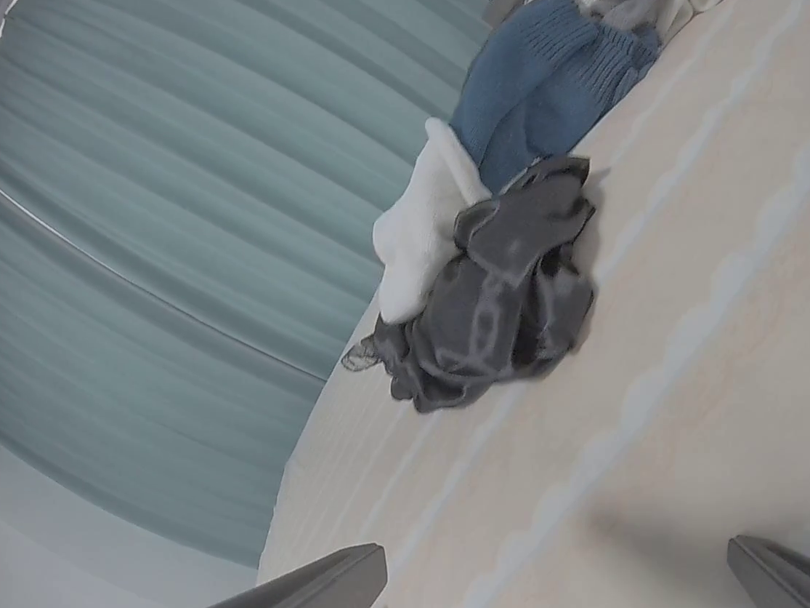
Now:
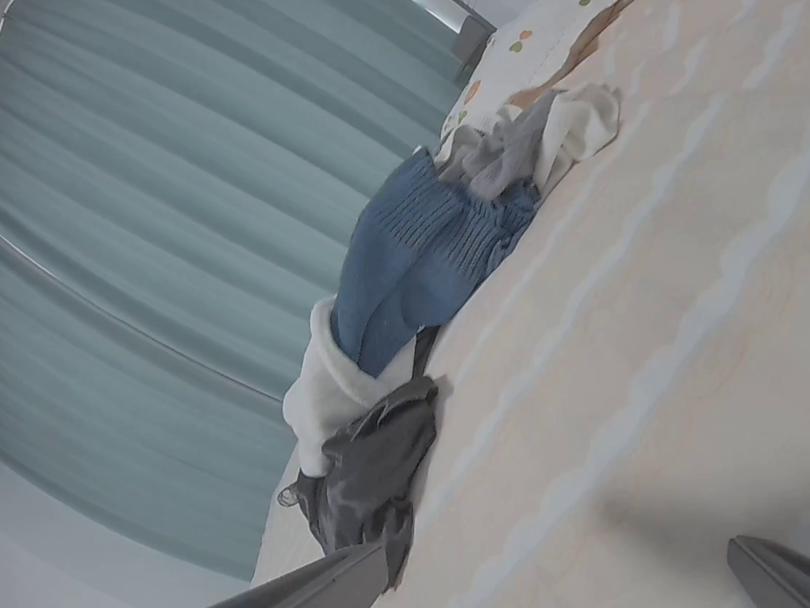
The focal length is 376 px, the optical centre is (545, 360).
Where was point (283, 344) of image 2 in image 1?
[301, 308]
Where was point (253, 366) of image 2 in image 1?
[268, 331]
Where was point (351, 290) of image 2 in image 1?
[484, 88]
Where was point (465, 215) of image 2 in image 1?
[599, 42]
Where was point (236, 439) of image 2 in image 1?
[247, 412]
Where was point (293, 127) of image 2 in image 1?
[322, 84]
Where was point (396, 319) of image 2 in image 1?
[520, 136]
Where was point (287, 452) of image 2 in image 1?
[301, 425]
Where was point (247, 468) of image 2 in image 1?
[258, 444]
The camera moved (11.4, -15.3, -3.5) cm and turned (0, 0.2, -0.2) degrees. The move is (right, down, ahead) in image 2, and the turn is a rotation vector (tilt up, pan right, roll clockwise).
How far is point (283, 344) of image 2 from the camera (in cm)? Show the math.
Same point in image 1: (301, 308)
Lens distortion: too large to triangulate
Depth ≈ 143.6 cm
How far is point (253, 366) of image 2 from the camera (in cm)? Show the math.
Same point in image 1: (268, 331)
Lens distortion: too large to triangulate
Depth ≈ 142.1 cm
